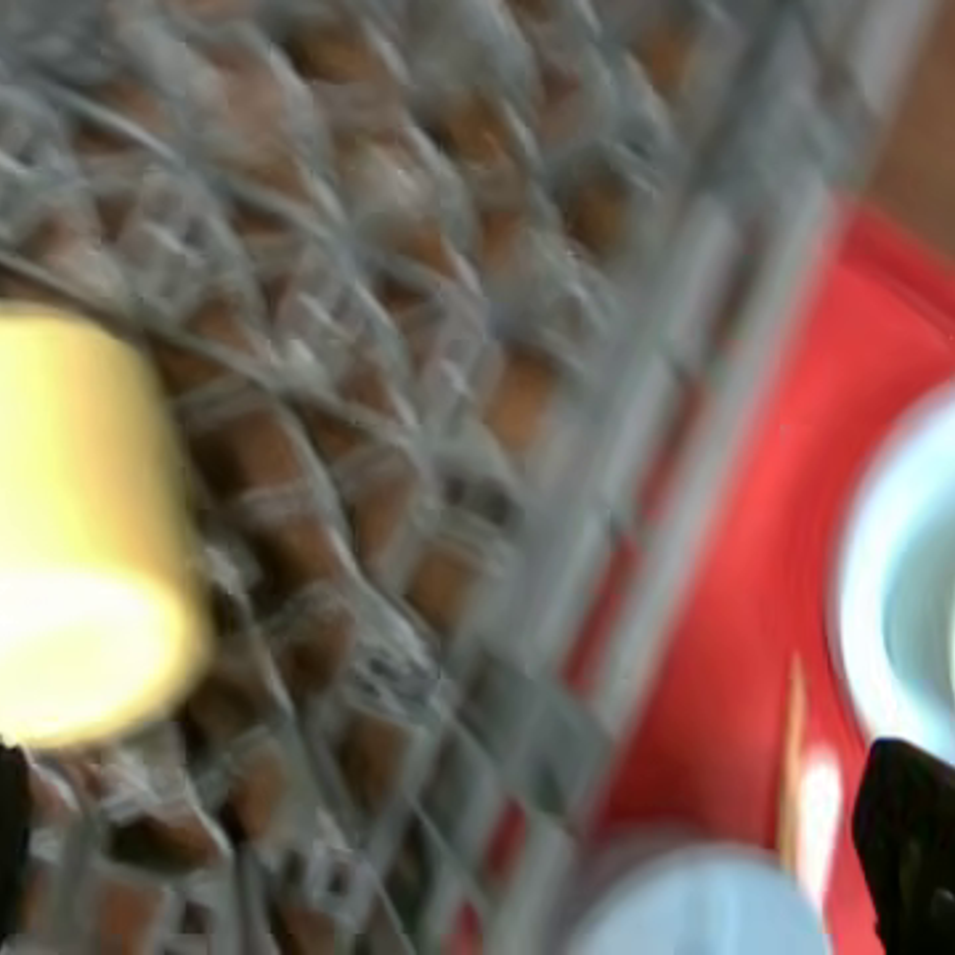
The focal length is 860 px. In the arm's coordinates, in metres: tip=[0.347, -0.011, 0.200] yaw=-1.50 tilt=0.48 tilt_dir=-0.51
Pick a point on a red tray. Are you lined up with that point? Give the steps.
Red tray: pixel (903, 322)
Where the gripper would land: (273, 542)
Offset right in the picture ≈ 0.264 m
Offset up in the picture ≈ 0.086 m
Picture right, in the arm's axes = (cos(yaw), sin(yaw)) = (cos(-1.50), sin(-1.50)) = (0.071, -0.997)
Picture up, in the arm's axes = (-sin(yaw), cos(yaw)) = (0.997, 0.071)
Move = offset right × picture right + offset up × picture up = 0.264 × (0.071, -0.997) + 0.086 × (0.997, 0.071) = (0.104, -0.257) m
Target = tip + move = (0.347, -0.011) + (0.104, -0.257) = (0.451, -0.268) m
Distance to move = √(0.104² + (-0.257)²) = 0.277 m
Lined up (within 0.02 m)? 0.277 ≥ 0.02, so no
